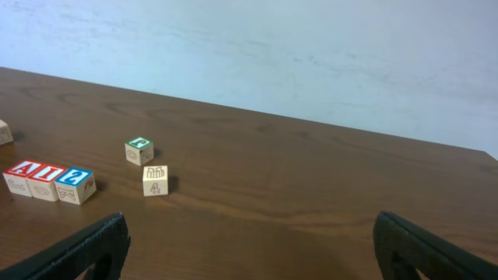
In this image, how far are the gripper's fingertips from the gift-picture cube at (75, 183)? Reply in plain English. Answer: Measured at the fingertips, my distance to the gift-picture cube at (75, 183) is 28.1 centimetres.
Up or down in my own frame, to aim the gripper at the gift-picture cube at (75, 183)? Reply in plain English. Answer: In the gripper's own frame, the vertical direction toward the gift-picture cube at (75, 183) is down.
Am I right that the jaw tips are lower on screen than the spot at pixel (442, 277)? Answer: No.
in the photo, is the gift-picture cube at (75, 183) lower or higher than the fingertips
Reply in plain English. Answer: In the photo, the gift-picture cube at (75, 183) appears higher than the fingertips.
